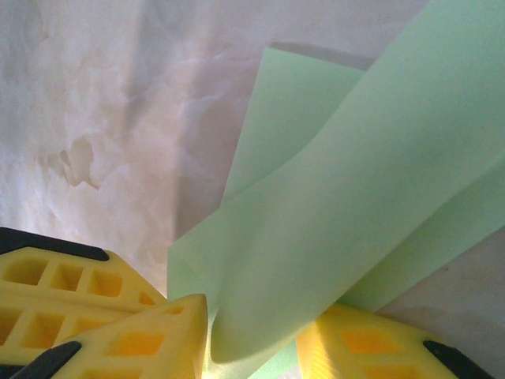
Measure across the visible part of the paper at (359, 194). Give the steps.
Physical size ≈ 6.9 cm
Edge pixels: (286, 52), (408, 288)
Size in pixels = √((408 - 286)² + (288 - 52)²) = 266 px
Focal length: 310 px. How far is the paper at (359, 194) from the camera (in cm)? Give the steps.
Distance = focal length × physical size / size in pixels = 310 × 6.9 / 266 = 8.0 cm
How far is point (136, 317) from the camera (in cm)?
7.5
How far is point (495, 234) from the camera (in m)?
0.063
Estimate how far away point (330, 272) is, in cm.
8.0
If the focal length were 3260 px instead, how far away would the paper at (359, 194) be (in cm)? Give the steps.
Distance = focal length × physical size / size in pixels = 3260 × 6.9 / 266 = 84.6 cm
